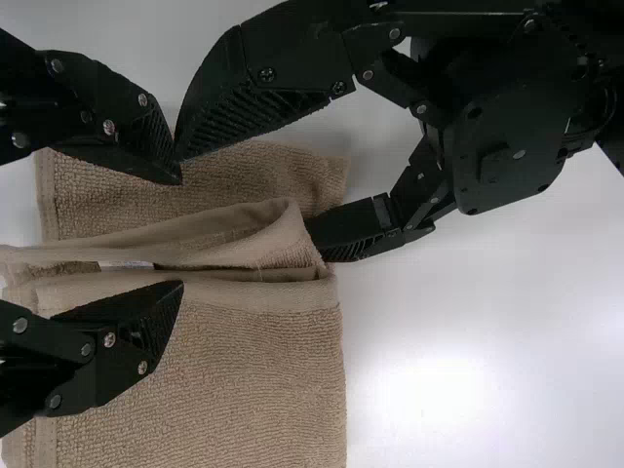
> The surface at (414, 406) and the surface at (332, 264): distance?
148 mm
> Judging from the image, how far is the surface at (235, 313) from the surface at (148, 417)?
84 mm
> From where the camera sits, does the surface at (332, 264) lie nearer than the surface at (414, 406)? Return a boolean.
True
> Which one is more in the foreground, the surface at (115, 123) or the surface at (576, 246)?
The surface at (115, 123)
